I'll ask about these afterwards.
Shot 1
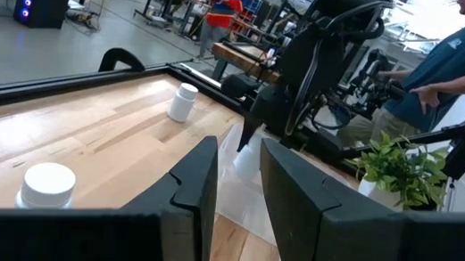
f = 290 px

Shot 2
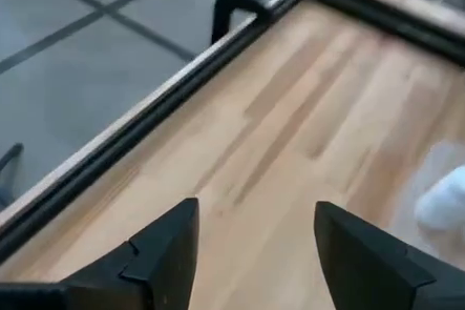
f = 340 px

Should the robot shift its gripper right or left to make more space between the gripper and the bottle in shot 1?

right

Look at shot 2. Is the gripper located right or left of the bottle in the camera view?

left

